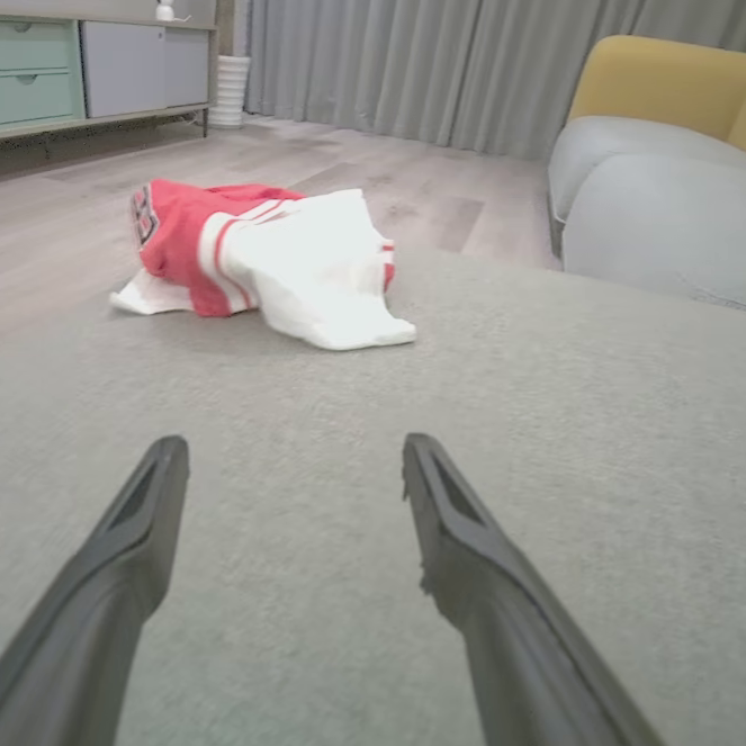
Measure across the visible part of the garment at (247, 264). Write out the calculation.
Real size: about 15.1 cm
Edges: (142, 259), (391, 272)
Size in the image = sqrt((391 - 142)^2 + (272 - 259)^2) = 249 px
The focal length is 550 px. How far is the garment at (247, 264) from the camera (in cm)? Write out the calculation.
Distance = focal length * real size / size in the image = 550 * 15.1 / 249 = 33.4 cm
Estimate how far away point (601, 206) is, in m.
1.117
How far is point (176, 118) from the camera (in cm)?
301.6
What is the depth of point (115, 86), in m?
2.106
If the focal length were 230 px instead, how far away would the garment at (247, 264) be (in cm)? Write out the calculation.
Distance = focal length * real size / size in the image = 230 * 15.1 / 249 = 13.9 cm
